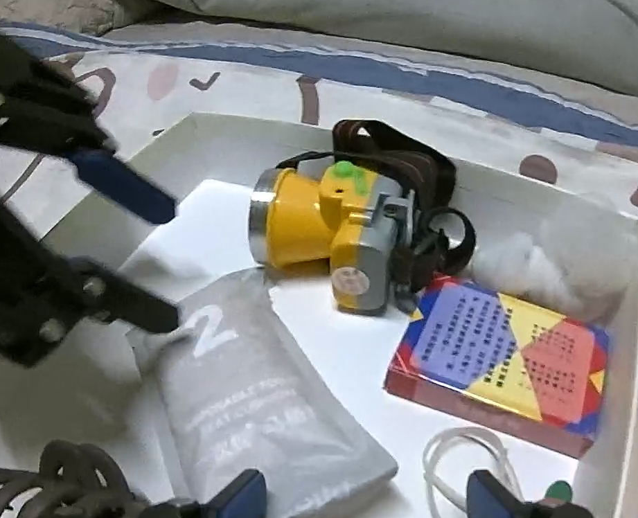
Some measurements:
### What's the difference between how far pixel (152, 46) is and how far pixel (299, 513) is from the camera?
16.0 in

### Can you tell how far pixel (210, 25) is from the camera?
23.6 in

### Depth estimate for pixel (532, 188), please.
9.5 in

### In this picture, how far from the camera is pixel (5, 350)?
5.5 in

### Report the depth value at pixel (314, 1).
20.1 in

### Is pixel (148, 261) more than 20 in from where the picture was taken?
No

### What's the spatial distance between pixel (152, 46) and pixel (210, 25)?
3.5 in

